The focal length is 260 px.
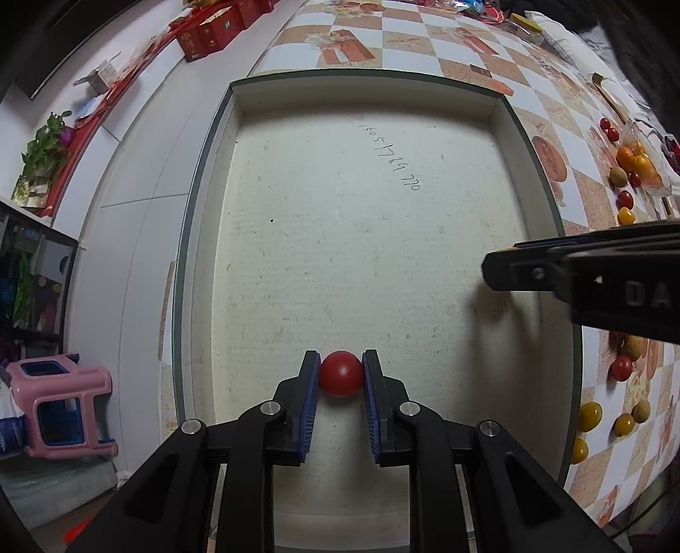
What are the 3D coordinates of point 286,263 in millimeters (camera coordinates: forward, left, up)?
(140, 30, 15)

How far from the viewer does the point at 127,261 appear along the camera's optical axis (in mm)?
764

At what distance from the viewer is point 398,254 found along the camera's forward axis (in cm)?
13.9

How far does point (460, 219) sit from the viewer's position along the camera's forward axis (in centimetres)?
14.3

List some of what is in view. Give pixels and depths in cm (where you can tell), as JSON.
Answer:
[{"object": "red cherry tomato", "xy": [341, 373], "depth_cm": 10.9}, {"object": "pink stool", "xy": [60, 409]}, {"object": "shallow white box", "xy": [361, 204], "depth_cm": 14.5}]

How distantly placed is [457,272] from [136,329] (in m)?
0.996

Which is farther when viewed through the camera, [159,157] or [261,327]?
[159,157]

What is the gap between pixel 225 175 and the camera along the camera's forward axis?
150 mm

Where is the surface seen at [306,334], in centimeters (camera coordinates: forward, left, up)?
(13.3, 1.9, -2.3)

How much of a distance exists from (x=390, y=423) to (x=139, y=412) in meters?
1.031

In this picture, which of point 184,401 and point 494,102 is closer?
point 184,401

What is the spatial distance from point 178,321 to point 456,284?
0.148 meters

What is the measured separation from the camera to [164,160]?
2.763ft

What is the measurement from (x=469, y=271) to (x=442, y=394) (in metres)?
0.070

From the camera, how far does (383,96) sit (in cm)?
15.7

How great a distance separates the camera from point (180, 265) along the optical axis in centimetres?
11.8

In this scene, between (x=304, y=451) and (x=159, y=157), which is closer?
(x=304, y=451)

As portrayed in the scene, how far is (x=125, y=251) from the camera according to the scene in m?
0.773
